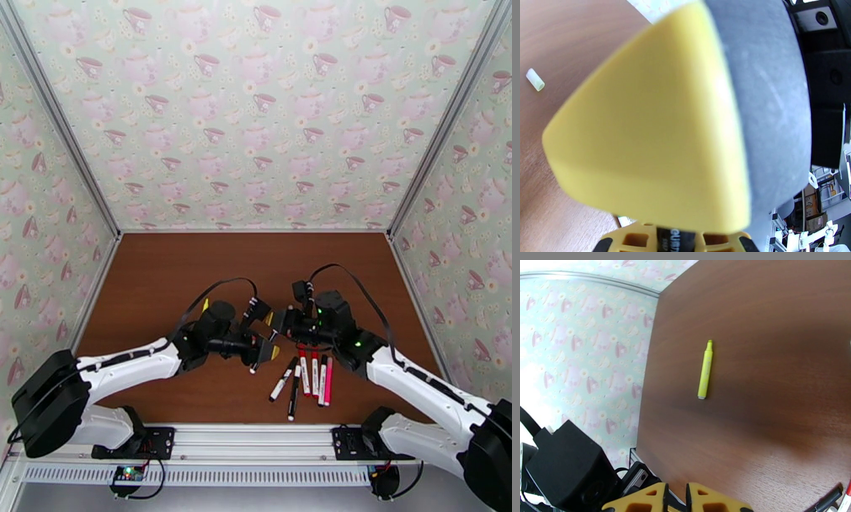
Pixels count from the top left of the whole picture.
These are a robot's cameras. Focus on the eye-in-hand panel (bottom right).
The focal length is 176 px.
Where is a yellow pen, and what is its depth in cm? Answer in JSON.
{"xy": [705, 369], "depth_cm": 34.7}
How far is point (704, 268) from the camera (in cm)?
40.3
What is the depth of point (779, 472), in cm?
19.6
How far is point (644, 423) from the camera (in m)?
0.633
